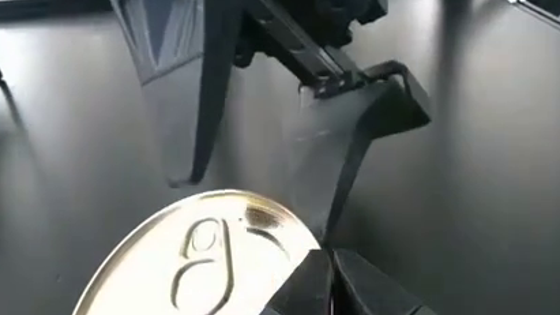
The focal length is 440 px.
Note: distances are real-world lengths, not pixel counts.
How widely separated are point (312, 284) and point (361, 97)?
11.9cm

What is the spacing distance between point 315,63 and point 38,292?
15.8cm

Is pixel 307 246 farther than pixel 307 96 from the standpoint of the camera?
No

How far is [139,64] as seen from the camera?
139 mm

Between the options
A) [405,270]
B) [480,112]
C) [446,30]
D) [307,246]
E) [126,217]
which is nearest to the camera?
[307,246]

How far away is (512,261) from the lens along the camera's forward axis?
0.20 metres

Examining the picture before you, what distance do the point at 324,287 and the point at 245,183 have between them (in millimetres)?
175

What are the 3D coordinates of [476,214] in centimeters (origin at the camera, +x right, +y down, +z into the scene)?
(10.2, 3.0, 22.3)

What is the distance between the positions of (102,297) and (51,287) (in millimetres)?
80

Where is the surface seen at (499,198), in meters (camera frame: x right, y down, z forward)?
(0.118, 0.022, 0.232)

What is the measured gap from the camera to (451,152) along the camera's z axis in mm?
270

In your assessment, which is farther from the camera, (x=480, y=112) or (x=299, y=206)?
(x=480, y=112)

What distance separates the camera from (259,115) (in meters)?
0.32

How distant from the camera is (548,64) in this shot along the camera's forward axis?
36.7 centimetres

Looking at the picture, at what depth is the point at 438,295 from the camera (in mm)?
183

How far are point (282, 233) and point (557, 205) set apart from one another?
0.18 m

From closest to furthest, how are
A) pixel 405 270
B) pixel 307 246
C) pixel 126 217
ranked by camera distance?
1. pixel 307 246
2. pixel 405 270
3. pixel 126 217

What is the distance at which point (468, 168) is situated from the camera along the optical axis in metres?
0.26

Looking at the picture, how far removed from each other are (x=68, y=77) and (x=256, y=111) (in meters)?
0.18

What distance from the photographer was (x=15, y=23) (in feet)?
1.67

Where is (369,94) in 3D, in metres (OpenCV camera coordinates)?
(0.037, -0.026, 0.185)

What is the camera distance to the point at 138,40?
0.14 meters

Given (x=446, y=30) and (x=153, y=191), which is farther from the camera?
(x=446, y=30)
